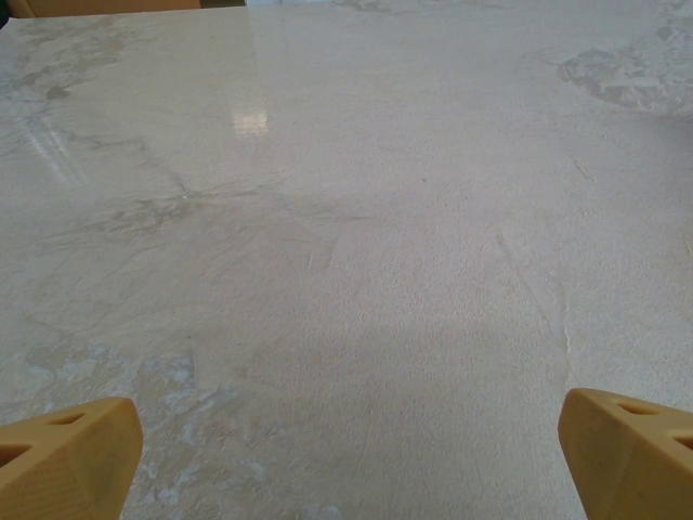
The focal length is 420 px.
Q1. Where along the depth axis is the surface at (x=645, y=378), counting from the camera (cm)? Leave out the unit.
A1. 16.1

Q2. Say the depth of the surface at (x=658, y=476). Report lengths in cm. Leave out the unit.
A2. 6.6

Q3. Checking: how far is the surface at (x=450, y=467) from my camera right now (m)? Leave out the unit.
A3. 0.144

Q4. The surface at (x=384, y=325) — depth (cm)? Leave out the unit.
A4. 17.9

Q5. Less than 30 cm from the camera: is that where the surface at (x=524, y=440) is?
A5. yes

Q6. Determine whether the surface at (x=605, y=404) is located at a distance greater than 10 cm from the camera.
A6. no

